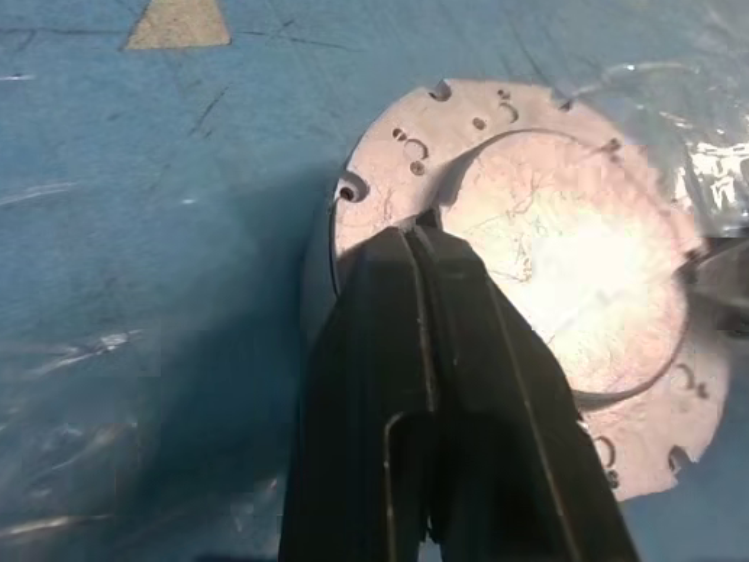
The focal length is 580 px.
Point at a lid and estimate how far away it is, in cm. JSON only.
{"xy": [535, 274], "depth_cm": 11.3}
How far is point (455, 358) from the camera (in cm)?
6.5
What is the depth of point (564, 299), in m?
0.113
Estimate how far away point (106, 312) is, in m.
0.108
